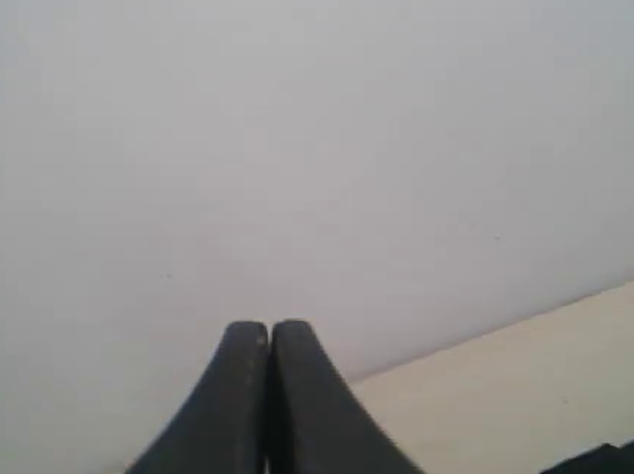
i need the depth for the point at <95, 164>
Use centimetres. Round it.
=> 66cm.
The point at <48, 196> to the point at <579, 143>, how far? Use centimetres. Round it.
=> 48cm.
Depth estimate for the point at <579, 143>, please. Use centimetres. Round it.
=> 66cm.
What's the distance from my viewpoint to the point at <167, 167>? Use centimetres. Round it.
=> 66cm.
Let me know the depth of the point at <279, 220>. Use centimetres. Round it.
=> 69cm.
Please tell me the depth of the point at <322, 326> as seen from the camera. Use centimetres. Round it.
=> 73cm.
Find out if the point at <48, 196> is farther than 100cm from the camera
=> No.
